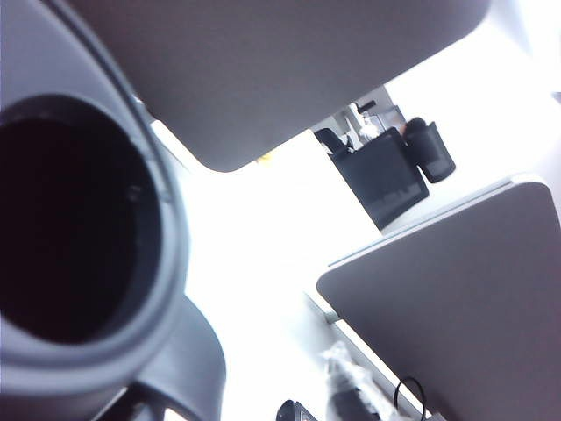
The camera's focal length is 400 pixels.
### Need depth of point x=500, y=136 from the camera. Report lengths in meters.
approximately 3.840 m

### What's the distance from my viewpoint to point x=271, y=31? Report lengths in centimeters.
approximately 34.8 cm

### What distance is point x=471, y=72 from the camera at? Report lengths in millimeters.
approximately 3956 mm

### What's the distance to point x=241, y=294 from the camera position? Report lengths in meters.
approximately 0.433 m

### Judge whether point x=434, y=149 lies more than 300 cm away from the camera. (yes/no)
no

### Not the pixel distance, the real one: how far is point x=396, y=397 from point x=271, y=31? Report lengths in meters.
approximately 0.633 m

